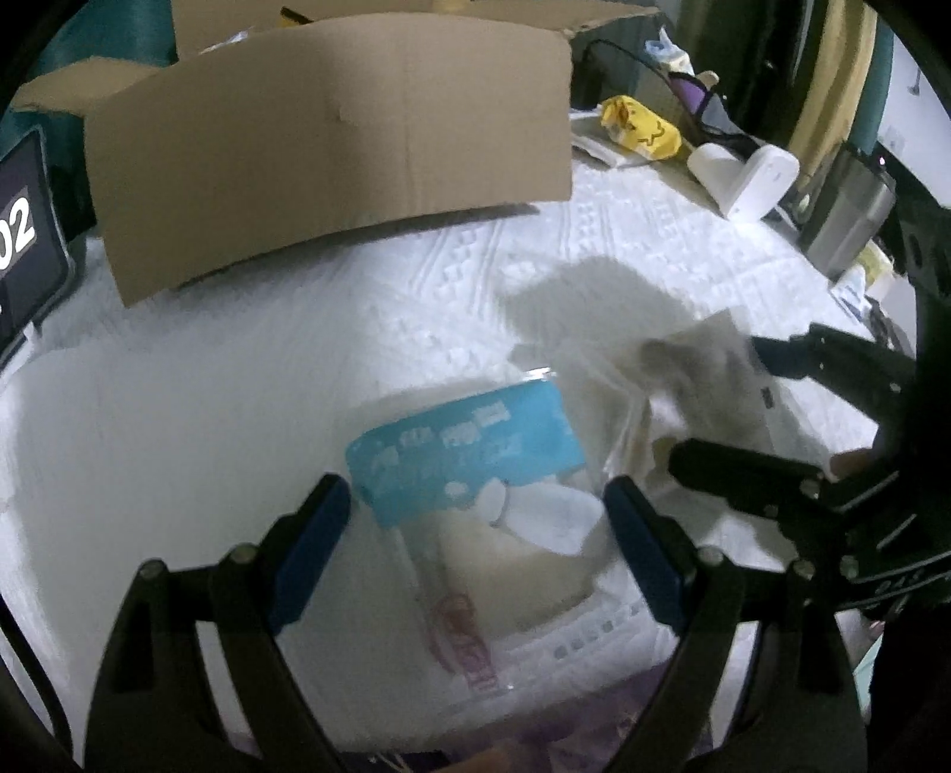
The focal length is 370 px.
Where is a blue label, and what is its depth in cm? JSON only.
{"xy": [431, 460], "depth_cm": 10.3}
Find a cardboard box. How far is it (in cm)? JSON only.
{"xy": [279, 138], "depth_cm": 11.4}
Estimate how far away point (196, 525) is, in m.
0.102
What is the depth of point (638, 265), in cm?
20.7
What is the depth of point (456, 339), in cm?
16.1
